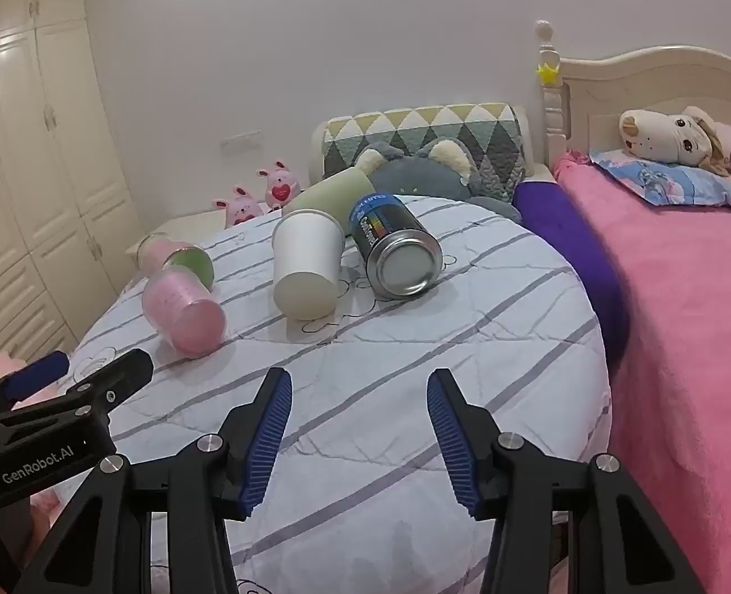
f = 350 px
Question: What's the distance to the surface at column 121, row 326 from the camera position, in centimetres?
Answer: 33.6 cm

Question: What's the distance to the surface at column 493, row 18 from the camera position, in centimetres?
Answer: 81.8 cm

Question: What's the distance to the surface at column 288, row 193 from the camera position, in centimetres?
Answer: 100.2 cm

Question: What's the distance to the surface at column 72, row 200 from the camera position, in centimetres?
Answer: 132.2 cm

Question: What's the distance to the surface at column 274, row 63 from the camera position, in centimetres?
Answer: 111.4 cm

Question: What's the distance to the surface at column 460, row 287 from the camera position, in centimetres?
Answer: 28.8 cm

